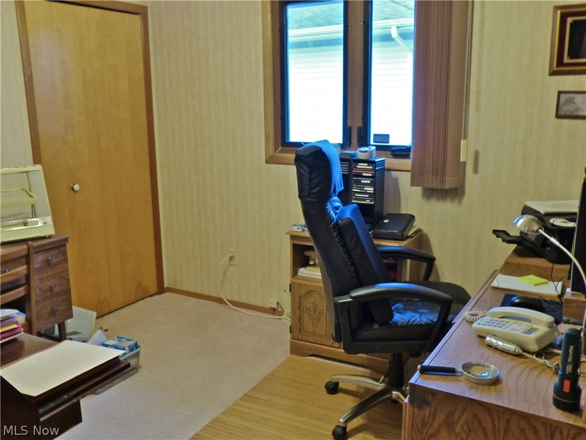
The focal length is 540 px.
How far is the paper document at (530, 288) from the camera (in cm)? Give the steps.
Opposite edges: (495, 278), (562, 289)
Real size: about 24.8 cm
Apparent size = sqrt((562 - 495)^2 + (289 - 278)^2) = 68 px
Depth = focal length * real size / apparent size = 540 * 24.8 / 68 = 196.9 cm
